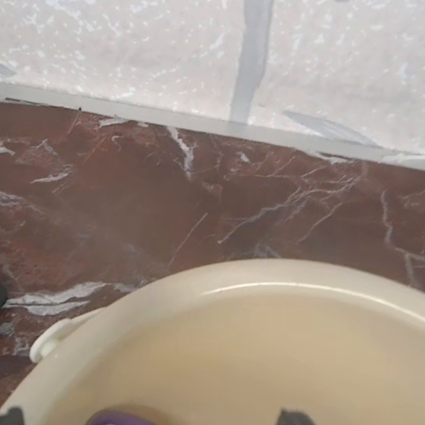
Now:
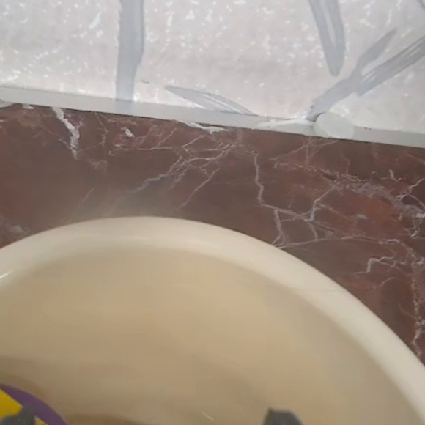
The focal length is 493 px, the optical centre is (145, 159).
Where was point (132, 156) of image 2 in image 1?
[247, 182]
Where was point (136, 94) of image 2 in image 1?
[251, 118]
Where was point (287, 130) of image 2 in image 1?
[417, 167]
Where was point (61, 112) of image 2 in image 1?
[176, 132]
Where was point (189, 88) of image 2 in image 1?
[309, 114]
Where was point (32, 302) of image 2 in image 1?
[184, 342]
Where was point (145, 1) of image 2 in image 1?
[272, 23]
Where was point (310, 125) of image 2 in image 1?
out of view
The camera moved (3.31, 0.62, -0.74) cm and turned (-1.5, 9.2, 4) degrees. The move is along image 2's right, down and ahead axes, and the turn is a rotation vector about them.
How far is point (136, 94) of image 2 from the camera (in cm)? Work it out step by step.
In image 1: (251, 118)
Lens distortion: small, but non-square pixels can throw off triangulation
Estimated depth: about 52.0 cm
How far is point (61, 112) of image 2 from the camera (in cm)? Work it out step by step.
In image 1: (176, 132)
Lens distortion: small
Corrected for the turn = (176, 132) rotated by (1.5, -9.2, -4) degrees = (94, 120)
Disparity in x = 94 - 61 = 33 px
Pixels from centre = 94 - 145 = -51 px
Depth = (focal length * move right - pixels from centre * move ahead) / disparity = (493 * 3.31 - (-51) * (-0.74)) / 33 = (1631.83 - 37.74) / 33 = 1594.09 / 33 = 48.3 cm
